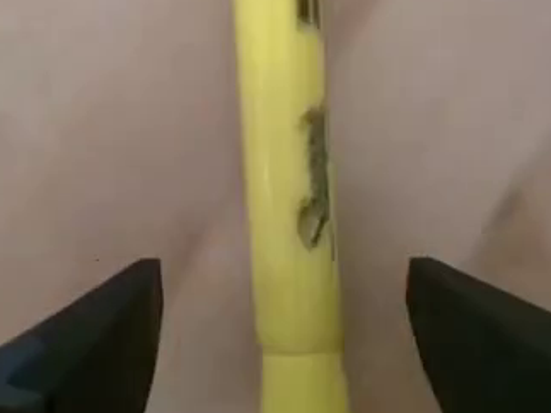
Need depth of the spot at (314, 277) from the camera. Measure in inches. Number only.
4.4
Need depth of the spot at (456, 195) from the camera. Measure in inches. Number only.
4.8
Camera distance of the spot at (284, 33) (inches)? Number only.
4.5
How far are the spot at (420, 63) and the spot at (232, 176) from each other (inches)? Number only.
1.9
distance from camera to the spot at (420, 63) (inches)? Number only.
4.9
